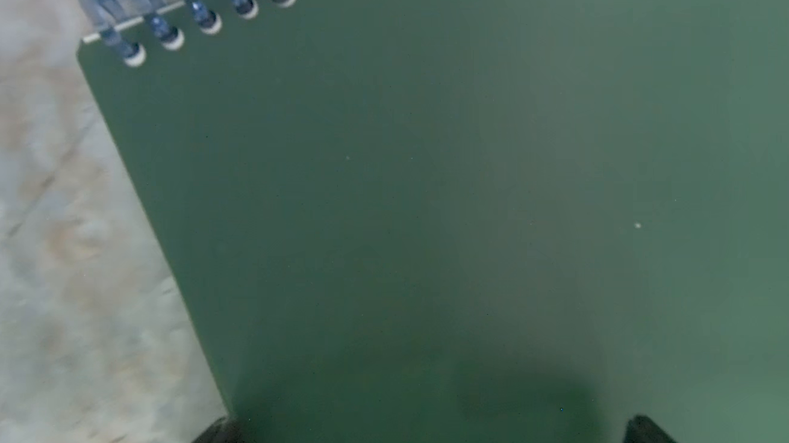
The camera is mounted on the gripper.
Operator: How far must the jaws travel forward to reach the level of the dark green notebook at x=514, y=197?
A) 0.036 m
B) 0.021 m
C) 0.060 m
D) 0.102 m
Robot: A) 0.036 m
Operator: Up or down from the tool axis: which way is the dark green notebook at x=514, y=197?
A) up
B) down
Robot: A) up
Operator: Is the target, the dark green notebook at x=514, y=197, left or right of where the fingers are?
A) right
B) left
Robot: A) right
